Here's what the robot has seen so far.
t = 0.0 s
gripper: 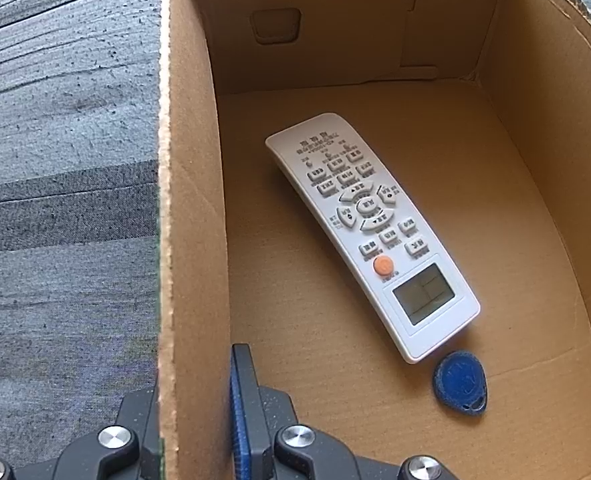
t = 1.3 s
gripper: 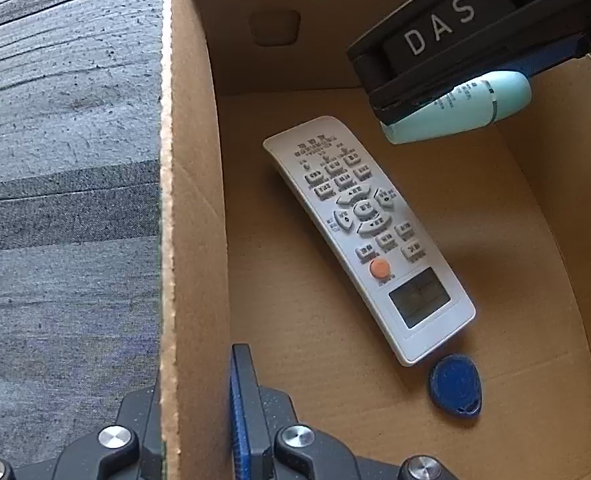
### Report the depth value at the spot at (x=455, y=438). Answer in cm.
roughly 16.9 centimetres

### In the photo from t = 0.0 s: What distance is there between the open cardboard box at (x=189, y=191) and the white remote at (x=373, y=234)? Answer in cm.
roughly 11.1 centimetres

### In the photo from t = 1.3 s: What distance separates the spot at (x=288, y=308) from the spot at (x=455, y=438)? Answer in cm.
roughly 10.4 centimetres

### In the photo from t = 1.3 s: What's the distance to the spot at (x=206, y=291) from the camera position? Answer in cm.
roughly 9.6 centimetres

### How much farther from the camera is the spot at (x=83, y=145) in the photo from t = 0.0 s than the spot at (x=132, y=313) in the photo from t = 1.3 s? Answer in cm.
5.2 centimetres

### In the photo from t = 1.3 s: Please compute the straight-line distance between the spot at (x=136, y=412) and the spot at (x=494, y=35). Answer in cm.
roughly 11.8 centimetres

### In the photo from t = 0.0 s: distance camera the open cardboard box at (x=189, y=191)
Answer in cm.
roughly 10.1 centimetres

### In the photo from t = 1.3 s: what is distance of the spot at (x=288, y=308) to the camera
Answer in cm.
roughly 19.1 centimetres

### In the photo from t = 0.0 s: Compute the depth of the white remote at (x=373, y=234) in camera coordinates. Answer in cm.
roughly 19.1 centimetres

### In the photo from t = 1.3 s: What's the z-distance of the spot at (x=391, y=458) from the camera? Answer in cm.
roughly 16.3 centimetres

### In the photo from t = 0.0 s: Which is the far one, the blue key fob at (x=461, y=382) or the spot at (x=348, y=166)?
the spot at (x=348, y=166)

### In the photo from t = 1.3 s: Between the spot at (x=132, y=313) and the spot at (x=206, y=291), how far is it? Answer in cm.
roughly 10.7 centimetres

